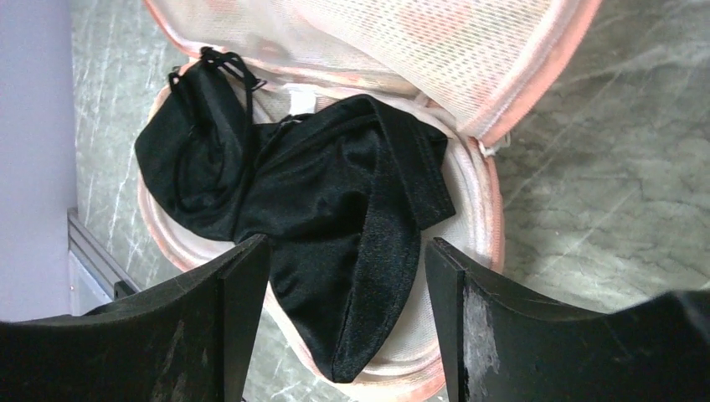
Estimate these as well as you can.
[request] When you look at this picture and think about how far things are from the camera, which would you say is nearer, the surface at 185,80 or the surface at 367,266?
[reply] the surface at 367,266
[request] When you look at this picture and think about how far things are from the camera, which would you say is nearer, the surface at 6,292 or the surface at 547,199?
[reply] the surface at 547,199
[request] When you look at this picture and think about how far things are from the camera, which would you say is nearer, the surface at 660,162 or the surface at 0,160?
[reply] the surface at 660,162
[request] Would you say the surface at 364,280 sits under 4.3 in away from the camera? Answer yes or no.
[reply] no
